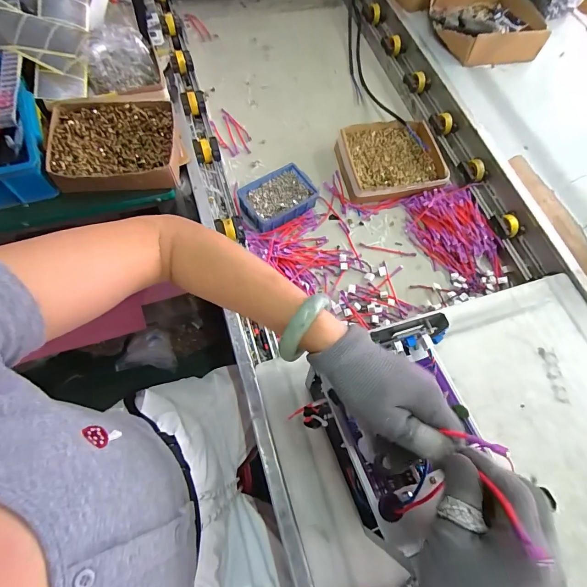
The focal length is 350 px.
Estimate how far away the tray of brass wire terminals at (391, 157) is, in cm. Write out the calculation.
Endpoints: (337, 162), (445, 162)
Physical size ≈ 24.7 cm
Apparent size = 445 − 337 = 108 px
Distance from the camera = focal length × physical size / apparent size = 350 × 24.7 / 108 = 80.0 cm
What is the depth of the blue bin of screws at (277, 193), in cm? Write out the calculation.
Endpoints: (242, 215), (310, 180)
Physical size ≈ 16.3 cm
Apparent size = √((310 − 242)² + (215 − 180)²) = 76 px
Distance from the camera = focal length × physical size / apparent size = 350 × 16.3 / 76 = 75.1 cm
